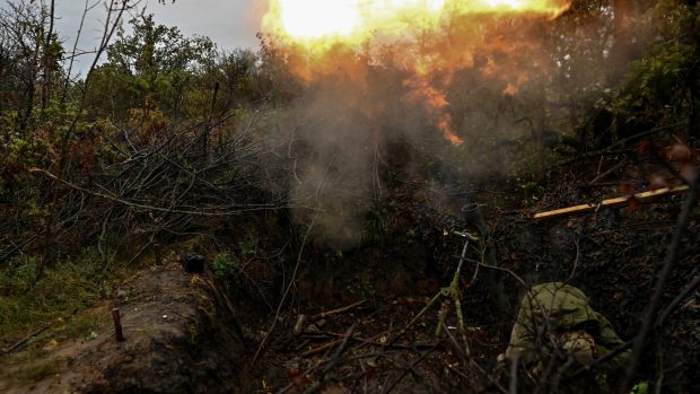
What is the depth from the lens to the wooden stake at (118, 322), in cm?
365.7
